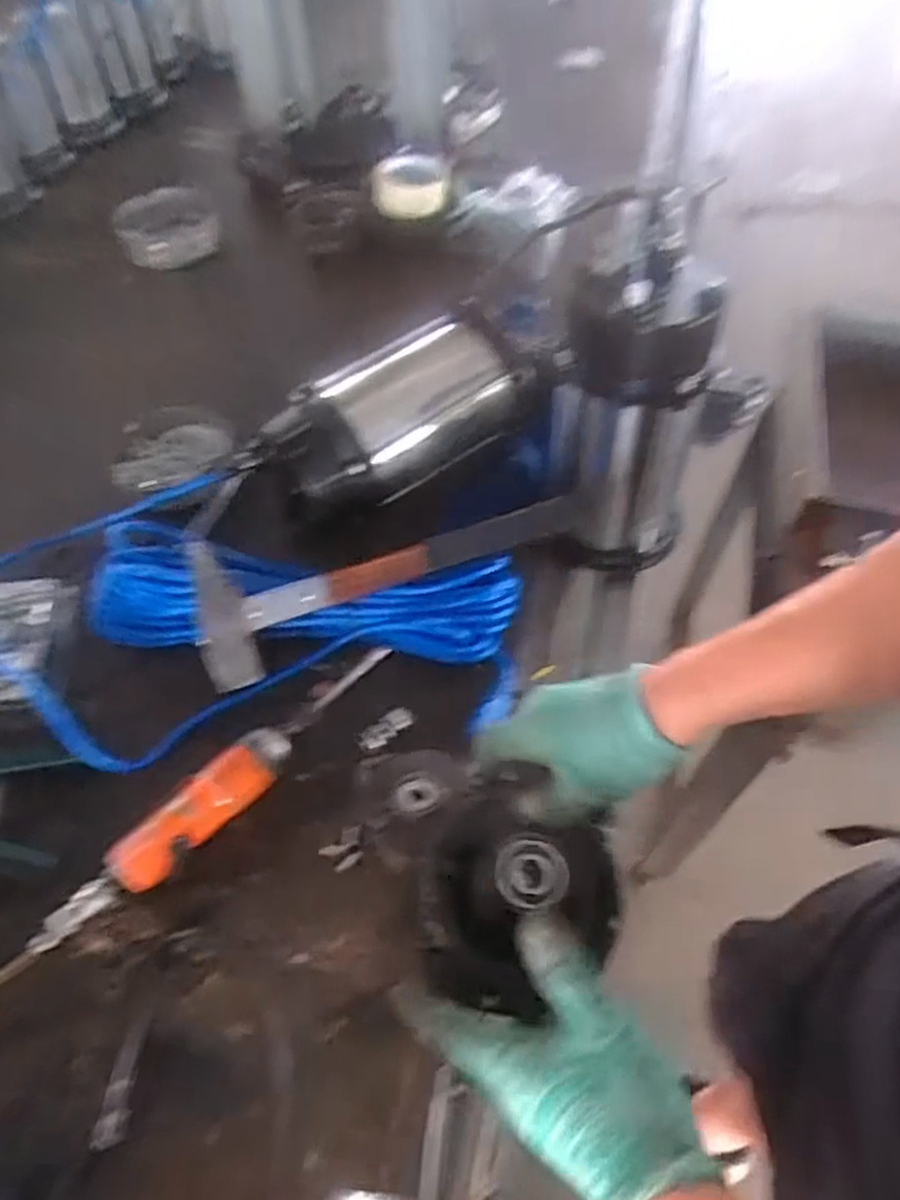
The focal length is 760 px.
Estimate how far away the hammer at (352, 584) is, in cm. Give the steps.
Edges: (207, 675), (573, 498)
Actual span across the view ~ 35.3 cm
Span in pixels = sqrt((573 - 207)**2 + (675 - 498)**2) = 407 px
Distance = focal length * actual span / span in pixels = 760 * 35.3 / 407 = 65.9 cm
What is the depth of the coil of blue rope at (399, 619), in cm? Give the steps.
Edges: (93, 579), (512, 619)
Actual span across the view ~ 37.5 cm
Span in pixels = sqrt((512 - 93)**2 + (619 - 579)**2) = 421 px
Distance = focal length * actual span / span in pixels = 760 * 37.5 / 421 = 67.7 cm
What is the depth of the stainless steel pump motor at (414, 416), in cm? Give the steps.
Edges: (286, 490), (530, 366)
Actual span across the view ~ 27.0 cm
Span in pixels = sqrt((530 - 286)**2 + (490 - 366)**2) = 274 px
Distance = focal length * actual span / span in pixels = 760 * 27.0 / 274 = 74.9 cm
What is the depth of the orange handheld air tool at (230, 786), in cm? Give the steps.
Edges: (115, 884), (386, 649)
Actual span across the view ~ 28.1 cm
Span in pixels = sqrt((386 - 115)**2 + (884 - 649)**2) = 359 px
Distance = focal length * actual span / span in pixels = 760 * 28.1 / 359 = 59.5 cm
